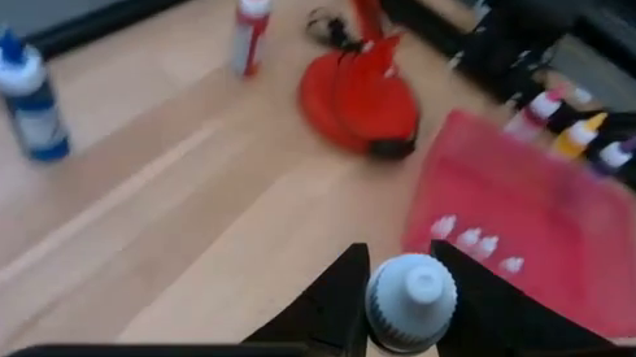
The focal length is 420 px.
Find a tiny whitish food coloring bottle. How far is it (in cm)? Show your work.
Position in the image: (410, 304)
Edges: (411, 255), (411, 355)
Apparent size = 355 - 255 = 100 px
Physical size ≈ 1.9 cm
Depth = focal length × physical size / apparent size = 420 × 1.9 / 100 = 8.0 cm
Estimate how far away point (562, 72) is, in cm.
76.9
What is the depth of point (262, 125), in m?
0.455
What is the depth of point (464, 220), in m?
0.483
